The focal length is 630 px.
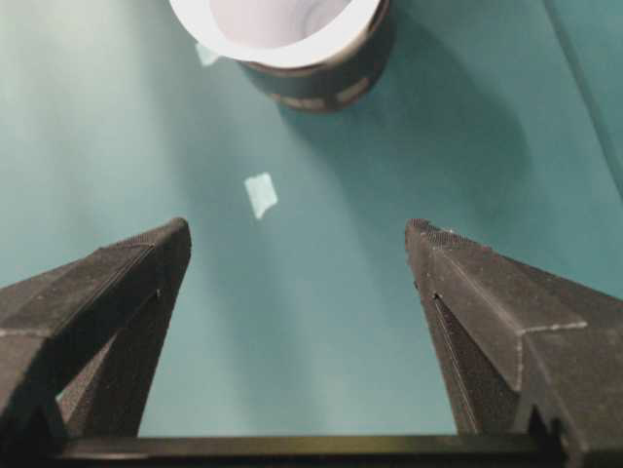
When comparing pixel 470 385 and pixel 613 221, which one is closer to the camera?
pixel 470 385

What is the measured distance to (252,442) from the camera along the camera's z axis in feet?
0.26

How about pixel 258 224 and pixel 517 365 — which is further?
pixel 258 224

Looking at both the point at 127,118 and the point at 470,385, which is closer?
the point at 470,385

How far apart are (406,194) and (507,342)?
0.657 feet

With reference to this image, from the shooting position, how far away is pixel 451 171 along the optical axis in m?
0.28

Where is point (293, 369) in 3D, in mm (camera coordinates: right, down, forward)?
(-6, 57, 287)

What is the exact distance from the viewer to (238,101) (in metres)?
0.29

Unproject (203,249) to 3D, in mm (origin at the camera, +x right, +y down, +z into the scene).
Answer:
(-47, 3, 291)

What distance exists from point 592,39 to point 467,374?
0.22 meters

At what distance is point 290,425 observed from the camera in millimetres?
285

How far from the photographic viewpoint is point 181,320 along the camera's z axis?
0.29 m

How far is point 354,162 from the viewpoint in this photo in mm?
290

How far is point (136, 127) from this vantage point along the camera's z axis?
0.29 m

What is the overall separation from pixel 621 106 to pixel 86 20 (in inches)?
9.68

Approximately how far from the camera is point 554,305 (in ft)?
0.30

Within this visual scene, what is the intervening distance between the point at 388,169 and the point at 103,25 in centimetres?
14.9

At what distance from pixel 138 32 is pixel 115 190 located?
0.07 m

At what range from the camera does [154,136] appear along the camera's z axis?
0.29 m

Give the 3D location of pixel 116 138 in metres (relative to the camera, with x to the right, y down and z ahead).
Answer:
(-0.088, -0.048, 0.291)

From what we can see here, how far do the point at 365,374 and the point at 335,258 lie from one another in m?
0.05
